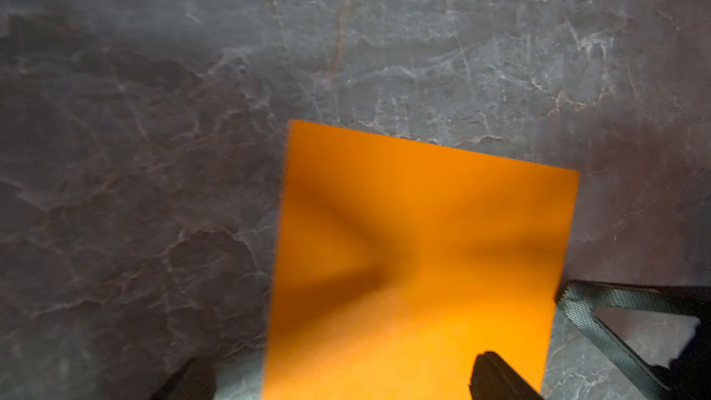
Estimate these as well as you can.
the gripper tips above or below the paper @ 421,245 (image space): Below
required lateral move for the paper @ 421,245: Right
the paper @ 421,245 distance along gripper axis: 39 millimeters
